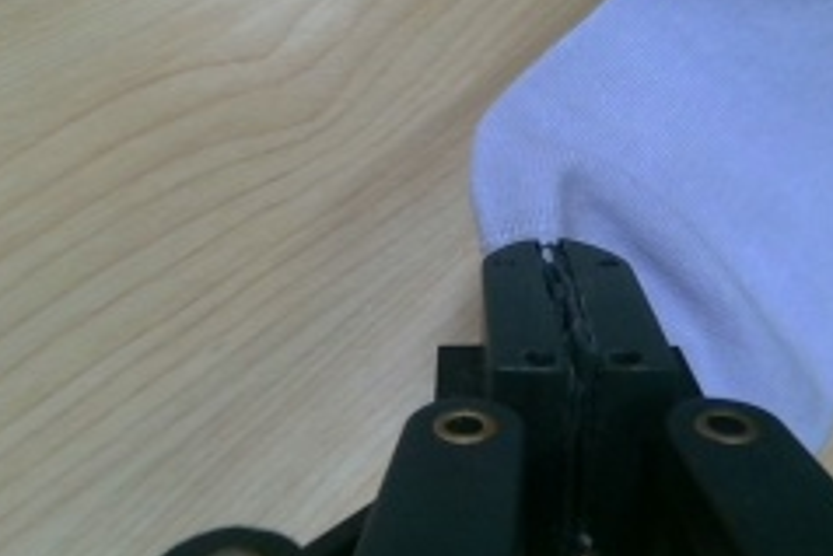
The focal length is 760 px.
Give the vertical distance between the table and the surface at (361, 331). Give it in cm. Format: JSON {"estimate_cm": 0.0}
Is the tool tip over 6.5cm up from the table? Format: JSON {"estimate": false}
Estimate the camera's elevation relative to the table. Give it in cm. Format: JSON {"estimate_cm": 14.9}
